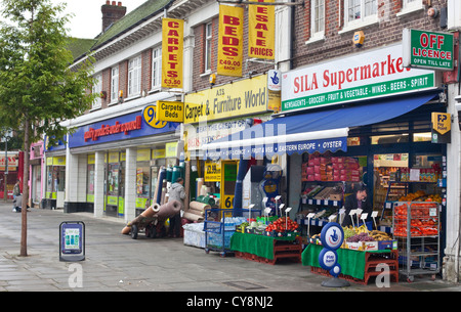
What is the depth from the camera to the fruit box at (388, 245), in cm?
1076.6
